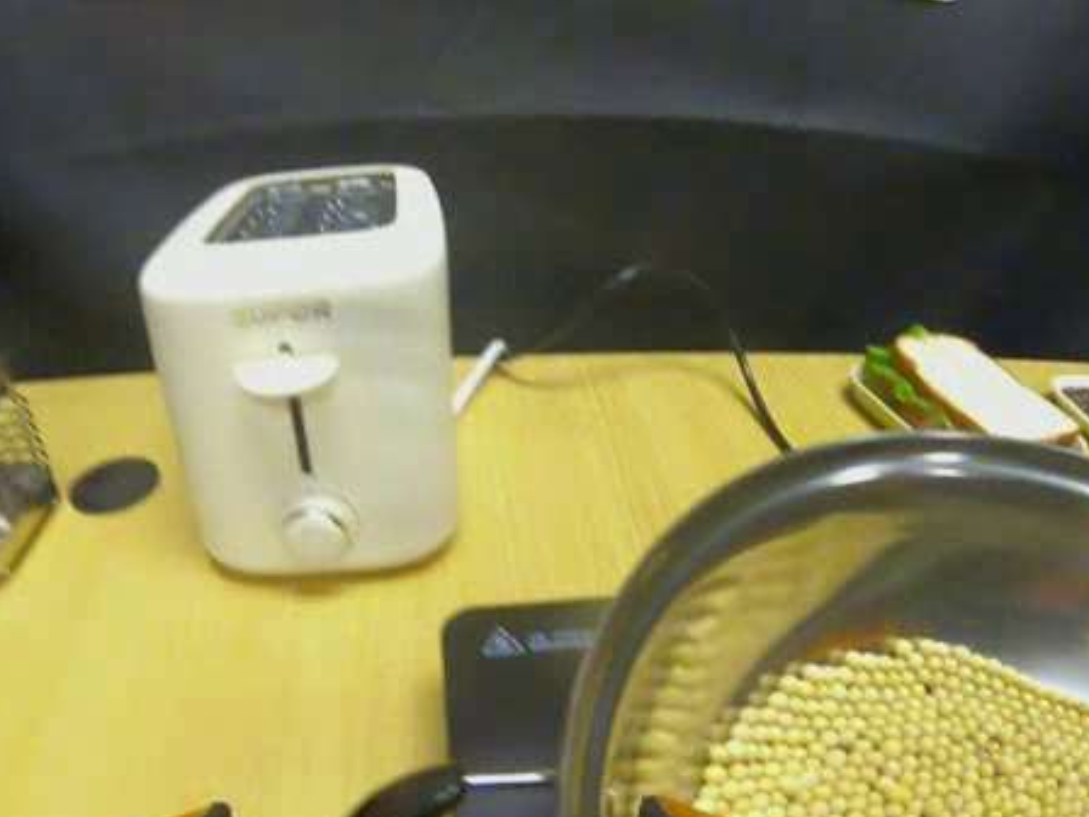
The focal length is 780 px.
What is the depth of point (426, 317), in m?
0.273
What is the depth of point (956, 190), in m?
0.528
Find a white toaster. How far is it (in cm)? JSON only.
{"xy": [300, 334], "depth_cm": 25.9}
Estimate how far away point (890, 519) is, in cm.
21.1
